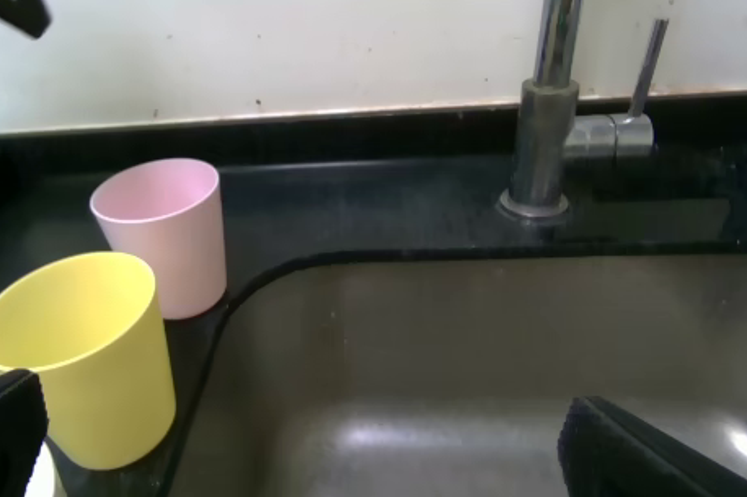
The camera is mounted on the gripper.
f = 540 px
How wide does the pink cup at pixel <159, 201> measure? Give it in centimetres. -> Probably around 6.2cm.
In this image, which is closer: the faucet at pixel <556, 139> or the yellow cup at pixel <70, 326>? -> The yellow cup is nearer.
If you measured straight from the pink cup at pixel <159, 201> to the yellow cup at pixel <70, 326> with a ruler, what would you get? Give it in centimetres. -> Roughly 10.3cm in a straight line.
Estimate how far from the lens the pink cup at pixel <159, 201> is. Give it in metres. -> 0.338m.
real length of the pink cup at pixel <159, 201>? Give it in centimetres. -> 9.7cm end to end.
